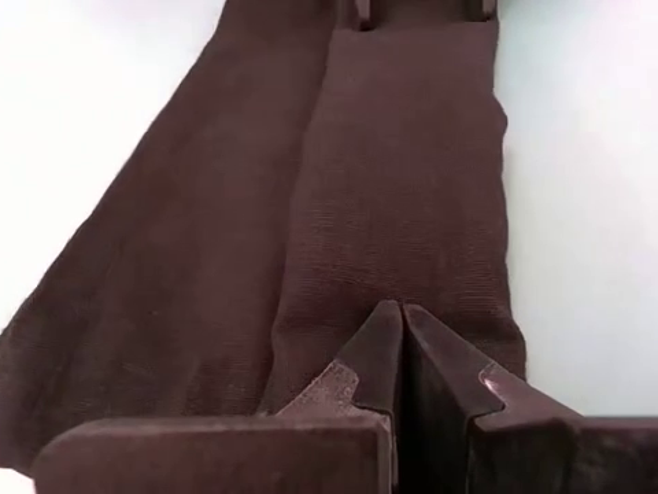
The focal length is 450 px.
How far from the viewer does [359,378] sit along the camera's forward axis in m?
0.069

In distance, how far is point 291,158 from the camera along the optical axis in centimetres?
18.9

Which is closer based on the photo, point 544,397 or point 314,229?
point 544,397

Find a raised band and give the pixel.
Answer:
(390, 179)

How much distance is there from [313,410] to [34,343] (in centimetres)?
14.7

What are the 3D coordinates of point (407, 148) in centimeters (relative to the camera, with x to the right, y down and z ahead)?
(2.9, -3.5, 15.9)

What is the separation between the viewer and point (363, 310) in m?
0.130

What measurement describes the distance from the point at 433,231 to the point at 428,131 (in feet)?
0.149

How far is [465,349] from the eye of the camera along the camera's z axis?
0.079 m

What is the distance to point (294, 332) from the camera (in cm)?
13.4

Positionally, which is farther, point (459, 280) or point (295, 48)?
point (295, 48)

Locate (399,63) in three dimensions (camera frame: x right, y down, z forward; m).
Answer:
(0.030, -0.077, 0.185)

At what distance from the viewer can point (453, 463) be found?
65 mm

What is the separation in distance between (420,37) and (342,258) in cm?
11.8

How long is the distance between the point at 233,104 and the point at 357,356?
167 mm

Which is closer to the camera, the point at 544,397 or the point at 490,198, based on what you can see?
the point at 544,397

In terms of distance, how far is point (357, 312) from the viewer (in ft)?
0.427

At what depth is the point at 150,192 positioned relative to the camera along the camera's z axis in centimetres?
19.3
